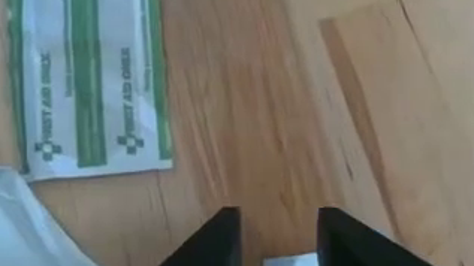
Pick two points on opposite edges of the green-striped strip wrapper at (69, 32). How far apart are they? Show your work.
Physical size ~ 3.9 cm
Endpoints: (10, 37), (159, 25)
Size in pixels = sqrt((159 - 10)**2 + (37 - 25)**2) = 149 px
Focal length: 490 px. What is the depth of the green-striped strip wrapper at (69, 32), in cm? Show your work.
Depth = focal length * physical size / size in pixels = 490 * 3.9 / 149 = 12.8 cm
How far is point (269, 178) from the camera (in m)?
0.125
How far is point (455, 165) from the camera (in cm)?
12.8
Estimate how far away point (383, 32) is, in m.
0.133
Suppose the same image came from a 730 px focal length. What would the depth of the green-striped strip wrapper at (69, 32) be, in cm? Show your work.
Depth = focal length * physical size / size in pixels = 730 * 3.9 / 149 = 19.1 cm
